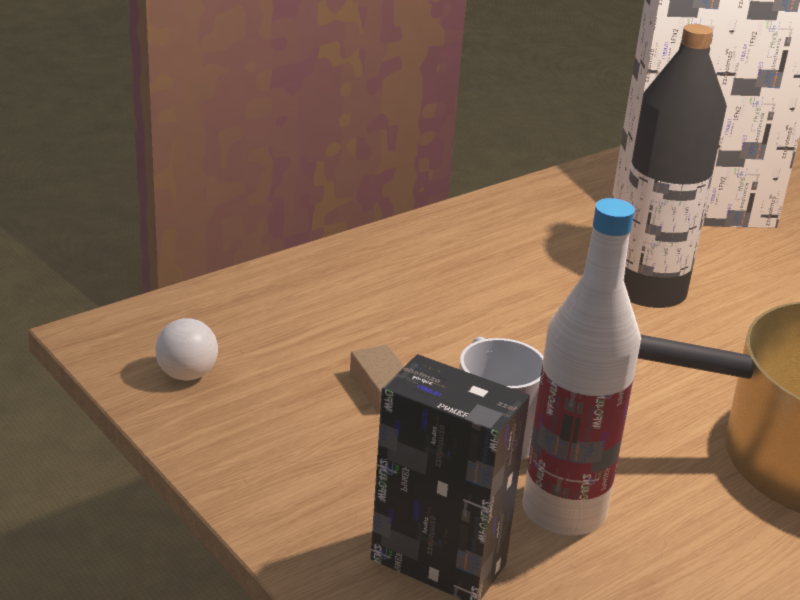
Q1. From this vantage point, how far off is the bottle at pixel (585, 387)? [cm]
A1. 103.9 cm

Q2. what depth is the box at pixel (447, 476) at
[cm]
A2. 99.3 cm

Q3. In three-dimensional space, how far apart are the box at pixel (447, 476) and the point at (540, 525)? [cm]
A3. 17.0 cm

